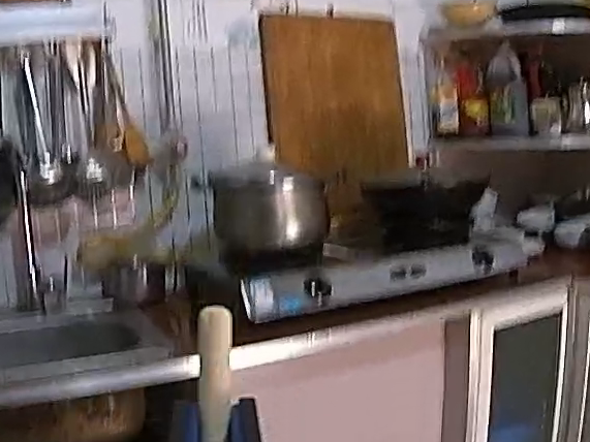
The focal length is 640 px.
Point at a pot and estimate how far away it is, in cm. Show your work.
Pixel: (268, 210)
Edges: (213, 207), (324, 196)
Span in pixels = √((324 − 213)² + (207 − 196)²) = 112 px
Real span ≈ 22.6 cm
Distance from the camera = focal length × real span / span in pixels = 640 × 22.6 / 112 = 129.1 cm
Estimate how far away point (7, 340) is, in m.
1.194
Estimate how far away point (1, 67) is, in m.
1.345
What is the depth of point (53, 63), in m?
1.403
